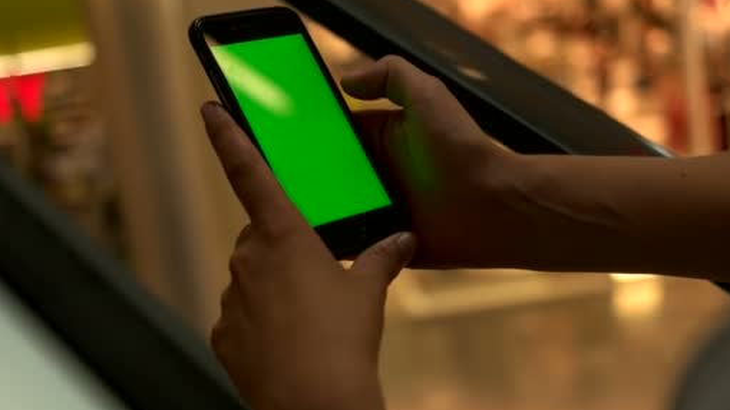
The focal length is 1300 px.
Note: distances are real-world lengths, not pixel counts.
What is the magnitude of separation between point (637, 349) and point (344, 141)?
3.33m

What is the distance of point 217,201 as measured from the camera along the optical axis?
382 cm

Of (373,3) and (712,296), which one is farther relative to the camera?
(712,296)

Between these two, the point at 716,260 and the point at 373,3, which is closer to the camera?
the point at 716,260

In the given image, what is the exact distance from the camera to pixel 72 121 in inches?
178

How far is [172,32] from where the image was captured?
3710mm

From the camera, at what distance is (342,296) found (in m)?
0.70

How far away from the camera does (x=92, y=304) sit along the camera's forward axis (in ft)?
4.29

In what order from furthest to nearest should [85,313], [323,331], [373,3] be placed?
1. [85,313]
2. [373,3]
3. [323,331]

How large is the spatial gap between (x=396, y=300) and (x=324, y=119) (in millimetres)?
3498

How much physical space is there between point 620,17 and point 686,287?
0.97m

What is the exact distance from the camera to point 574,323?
14.3 ft

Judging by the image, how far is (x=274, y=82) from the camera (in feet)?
3.14

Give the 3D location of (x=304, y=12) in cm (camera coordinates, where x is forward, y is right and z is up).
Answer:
(106, -5, 16)

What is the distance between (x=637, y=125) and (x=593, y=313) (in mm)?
642

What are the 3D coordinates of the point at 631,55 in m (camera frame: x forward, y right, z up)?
(4.22, 0.87, 0.49)

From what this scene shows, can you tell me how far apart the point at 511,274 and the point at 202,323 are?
3.94ft

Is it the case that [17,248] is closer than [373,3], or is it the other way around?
[373,3]

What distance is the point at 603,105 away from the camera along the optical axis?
429cm

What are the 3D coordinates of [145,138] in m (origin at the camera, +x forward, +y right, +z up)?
(3.76, -0.64, 0.19)

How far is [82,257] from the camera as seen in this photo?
4.37ft

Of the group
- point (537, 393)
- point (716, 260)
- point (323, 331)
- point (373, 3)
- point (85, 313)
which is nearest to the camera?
point (323, 331)

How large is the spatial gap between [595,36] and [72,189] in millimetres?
1850
